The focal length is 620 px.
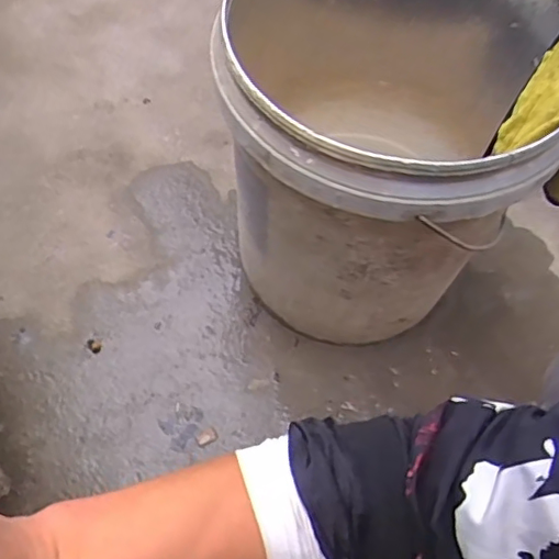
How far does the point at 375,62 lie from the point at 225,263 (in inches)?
11.80

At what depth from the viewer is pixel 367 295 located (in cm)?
62.7

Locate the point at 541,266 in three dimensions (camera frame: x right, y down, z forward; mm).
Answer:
(344, -18, 830)

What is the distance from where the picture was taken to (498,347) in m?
0.76

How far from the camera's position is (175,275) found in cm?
78.8

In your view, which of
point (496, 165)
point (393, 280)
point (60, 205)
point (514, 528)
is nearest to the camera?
point (514, 528)

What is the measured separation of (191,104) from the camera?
0.91 metres

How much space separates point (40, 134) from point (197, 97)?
0.762 ft

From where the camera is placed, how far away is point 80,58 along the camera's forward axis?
0.92 metres

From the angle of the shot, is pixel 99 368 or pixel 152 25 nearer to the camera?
pixel 99 368

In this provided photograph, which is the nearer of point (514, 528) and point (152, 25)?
point (514, 528)

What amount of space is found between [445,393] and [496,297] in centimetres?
14.3

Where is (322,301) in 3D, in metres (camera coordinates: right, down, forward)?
(0.045, 0.023, 0.665)

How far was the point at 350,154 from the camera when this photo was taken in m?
0.44

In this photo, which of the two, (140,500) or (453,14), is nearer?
(140,500)

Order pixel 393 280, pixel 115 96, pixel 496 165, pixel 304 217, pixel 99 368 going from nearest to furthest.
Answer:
pixel 496 165
pixel 304 217
pixel 393 280
pixel 99 368
pixel 115 96

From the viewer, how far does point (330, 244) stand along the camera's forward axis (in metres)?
0.56

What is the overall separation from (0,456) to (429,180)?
1.702ft

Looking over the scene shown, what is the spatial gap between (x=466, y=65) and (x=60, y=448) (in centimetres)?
60.2

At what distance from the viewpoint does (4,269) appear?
0.77m

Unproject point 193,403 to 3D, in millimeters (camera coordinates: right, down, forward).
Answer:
(-97, 141, 707)

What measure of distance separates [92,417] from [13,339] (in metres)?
0.14

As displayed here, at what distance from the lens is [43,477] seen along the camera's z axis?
2.134 ft
